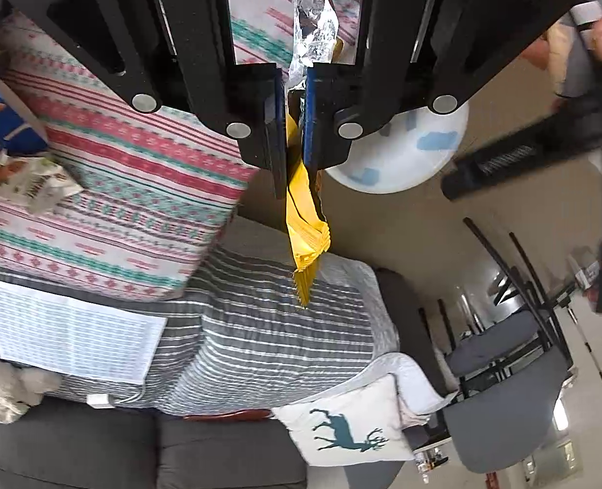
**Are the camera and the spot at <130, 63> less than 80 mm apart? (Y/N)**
Y

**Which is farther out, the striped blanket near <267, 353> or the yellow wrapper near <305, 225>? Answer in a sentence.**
I'd go with the striped blanket.

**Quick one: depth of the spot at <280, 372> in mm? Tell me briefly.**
Roughly 562 mm from the viewpoint.

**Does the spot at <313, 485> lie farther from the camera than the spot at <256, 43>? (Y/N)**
Y

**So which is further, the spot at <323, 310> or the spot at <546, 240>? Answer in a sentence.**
The more distant is the spot at <546, 240>.

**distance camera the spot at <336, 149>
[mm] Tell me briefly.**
Estimated at 93 mm.

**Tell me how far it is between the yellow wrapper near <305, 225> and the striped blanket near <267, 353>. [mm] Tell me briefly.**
Straight line: 462 mm.

